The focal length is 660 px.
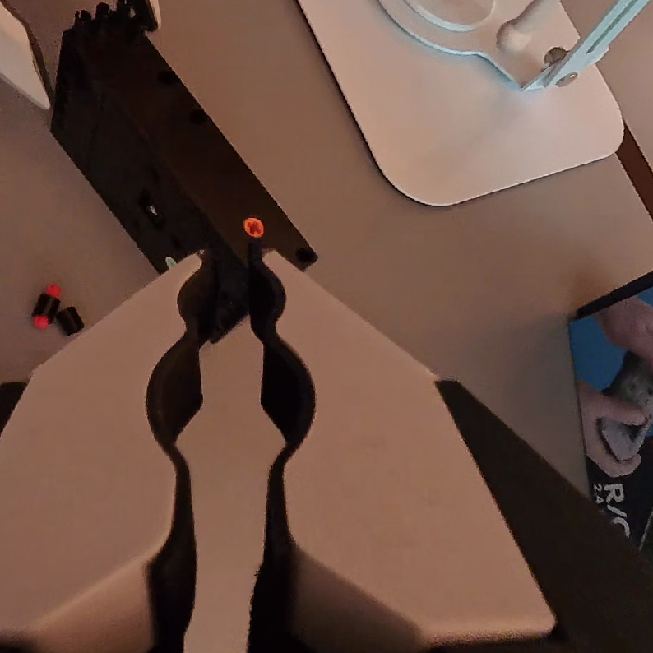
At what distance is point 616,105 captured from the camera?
39.2 cm

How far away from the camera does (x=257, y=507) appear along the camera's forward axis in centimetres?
23.8

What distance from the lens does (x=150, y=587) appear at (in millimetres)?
67

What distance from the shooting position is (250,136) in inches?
11.15

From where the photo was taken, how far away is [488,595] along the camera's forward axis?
0.230 feet

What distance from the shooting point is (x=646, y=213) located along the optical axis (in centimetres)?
38.2

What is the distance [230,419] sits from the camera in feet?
0.795
